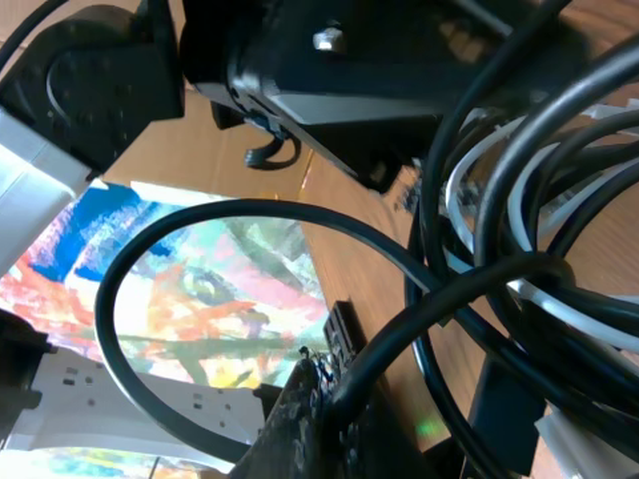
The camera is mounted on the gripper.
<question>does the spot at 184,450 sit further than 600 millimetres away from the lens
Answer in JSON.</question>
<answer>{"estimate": false}</answer>
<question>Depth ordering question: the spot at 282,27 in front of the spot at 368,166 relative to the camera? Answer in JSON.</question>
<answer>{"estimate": true}</answer>
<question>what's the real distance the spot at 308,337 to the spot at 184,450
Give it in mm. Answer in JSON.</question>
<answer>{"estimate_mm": 900}</answer>
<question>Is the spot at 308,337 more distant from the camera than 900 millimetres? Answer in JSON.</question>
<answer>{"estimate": true}</answer>
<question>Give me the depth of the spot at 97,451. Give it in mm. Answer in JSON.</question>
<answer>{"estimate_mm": 323}</answer>
